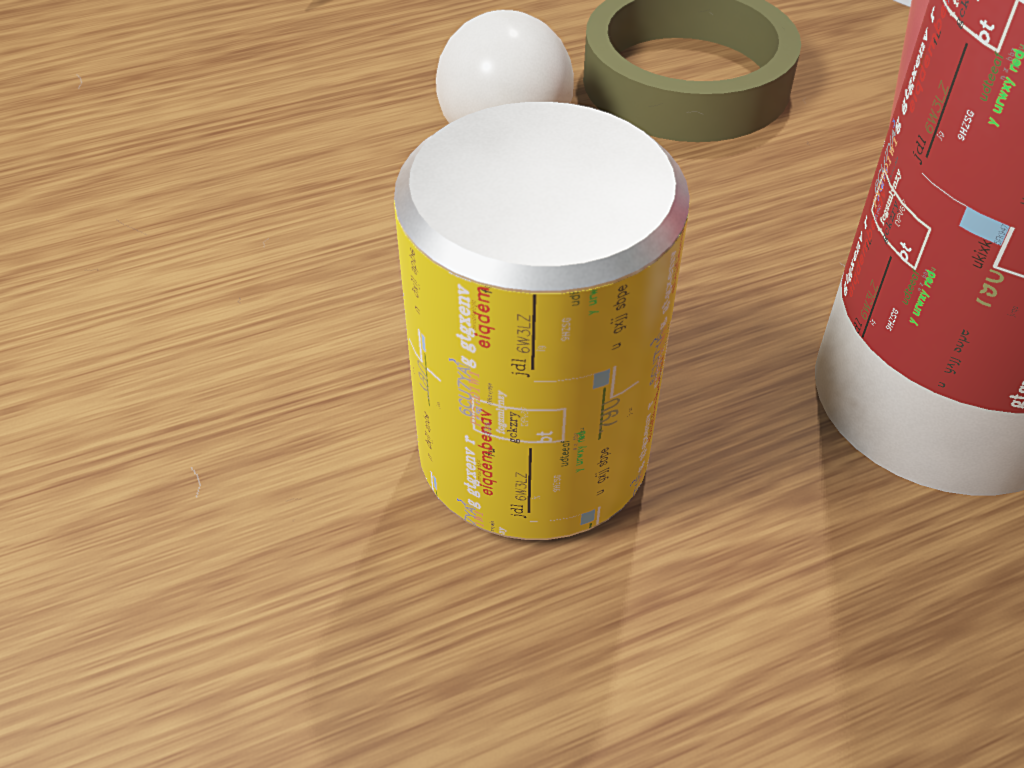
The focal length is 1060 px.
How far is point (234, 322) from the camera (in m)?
0.39
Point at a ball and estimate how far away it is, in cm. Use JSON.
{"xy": [502, 65], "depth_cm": 41.1}
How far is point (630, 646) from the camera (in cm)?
30.0
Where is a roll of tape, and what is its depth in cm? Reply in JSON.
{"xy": [687, 99], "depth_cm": 44.5}
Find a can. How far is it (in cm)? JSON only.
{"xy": [538, 311], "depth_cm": 24.7}
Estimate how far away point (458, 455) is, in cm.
30.0
